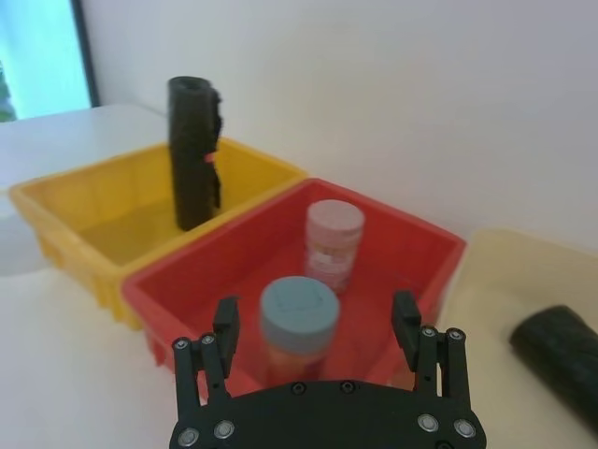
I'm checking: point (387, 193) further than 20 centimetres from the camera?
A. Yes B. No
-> A. Yes
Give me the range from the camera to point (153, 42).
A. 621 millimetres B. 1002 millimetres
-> A. 621 millimetres
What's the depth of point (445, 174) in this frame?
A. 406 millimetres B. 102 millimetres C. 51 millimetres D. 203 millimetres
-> A. 406 millimetres
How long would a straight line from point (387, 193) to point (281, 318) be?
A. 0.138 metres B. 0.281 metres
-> B. 0.281 metres
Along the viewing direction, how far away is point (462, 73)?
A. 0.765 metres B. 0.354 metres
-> B. 0.354 metres
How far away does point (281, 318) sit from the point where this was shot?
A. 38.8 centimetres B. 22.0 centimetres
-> B. 22.0 centimetres
